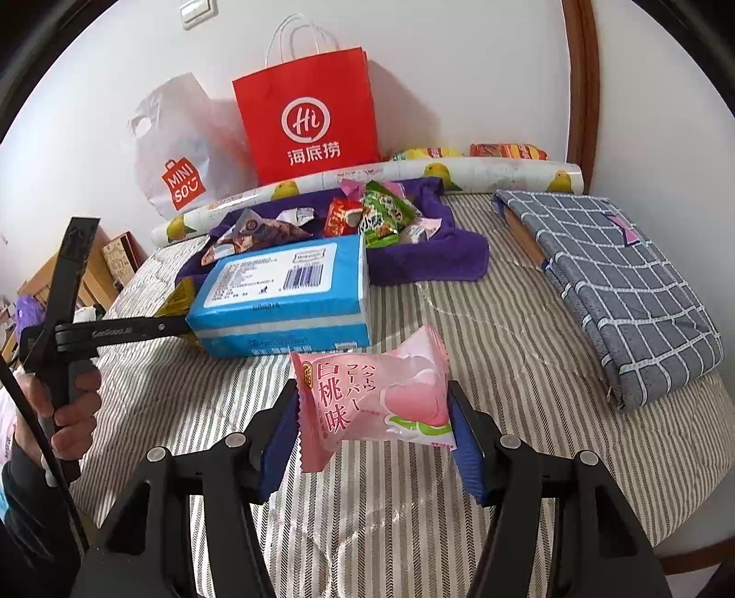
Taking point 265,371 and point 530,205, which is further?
point 530,205

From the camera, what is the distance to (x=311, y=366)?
113 millimetres

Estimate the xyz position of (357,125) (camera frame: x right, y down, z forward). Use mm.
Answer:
(-26, -311, 397)

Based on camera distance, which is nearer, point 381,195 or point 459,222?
point 381,195

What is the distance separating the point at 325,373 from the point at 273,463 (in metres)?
0.04

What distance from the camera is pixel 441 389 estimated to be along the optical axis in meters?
0.10

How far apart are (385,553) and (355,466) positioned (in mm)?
62

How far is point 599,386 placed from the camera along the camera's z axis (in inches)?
6.56

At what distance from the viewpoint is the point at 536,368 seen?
7.52 inches

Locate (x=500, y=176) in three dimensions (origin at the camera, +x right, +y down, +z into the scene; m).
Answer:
(0.215, -0.229, 0.402)

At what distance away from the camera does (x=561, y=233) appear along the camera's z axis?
0.852 feet

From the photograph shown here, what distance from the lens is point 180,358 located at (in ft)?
0.81

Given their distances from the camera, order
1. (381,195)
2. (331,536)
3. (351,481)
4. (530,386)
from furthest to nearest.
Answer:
(381,195) → (530,386) → (351,481) → (331,536)

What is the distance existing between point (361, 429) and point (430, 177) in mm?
391

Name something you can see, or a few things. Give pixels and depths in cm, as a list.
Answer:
- red paper bag [308,120]: 38.6 cm
- pink peach snack packet [372,396]: 9.8 cm
- white Miniso bag [179,152]: 36.7 cm
- tissue pack [285,295]: 20.1 cm
- rolled fruit-print mat [483,175]: 40.4 cm
- folded grey checked cloth [611,272]: 22.1 cm

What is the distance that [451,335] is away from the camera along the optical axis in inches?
9.00

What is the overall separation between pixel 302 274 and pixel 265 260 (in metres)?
0.05

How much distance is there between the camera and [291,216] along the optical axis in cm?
36.6
